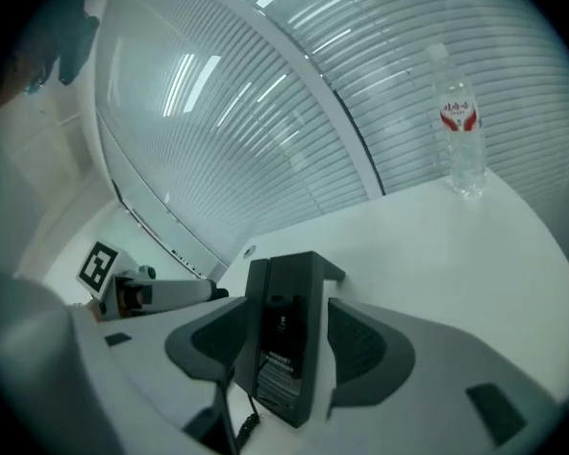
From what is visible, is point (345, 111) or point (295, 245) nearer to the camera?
point (345, 111)

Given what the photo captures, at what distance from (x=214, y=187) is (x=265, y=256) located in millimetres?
370

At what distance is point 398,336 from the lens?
0.124 feet

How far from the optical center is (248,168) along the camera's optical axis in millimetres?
452

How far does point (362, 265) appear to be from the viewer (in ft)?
0.731

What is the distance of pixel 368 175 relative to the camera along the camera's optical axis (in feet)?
0.925

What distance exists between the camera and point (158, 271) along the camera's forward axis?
6.384ft

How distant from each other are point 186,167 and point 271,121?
45.8 centimetres

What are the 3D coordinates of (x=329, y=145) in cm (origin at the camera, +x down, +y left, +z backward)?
(-19.7, -10.6, -31.4)

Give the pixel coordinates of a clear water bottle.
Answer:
(461,133)

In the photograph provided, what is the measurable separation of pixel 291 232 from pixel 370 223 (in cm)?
24.0

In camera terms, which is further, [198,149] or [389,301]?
[198,149]

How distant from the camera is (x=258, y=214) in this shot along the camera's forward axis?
576 millimetres

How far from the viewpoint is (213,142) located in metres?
0.427

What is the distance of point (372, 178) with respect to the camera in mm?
282

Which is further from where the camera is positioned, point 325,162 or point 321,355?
point 325,162

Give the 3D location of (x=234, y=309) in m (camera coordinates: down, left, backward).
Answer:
(0.047, 0.030, -0.075)

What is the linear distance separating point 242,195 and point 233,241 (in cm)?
36.3
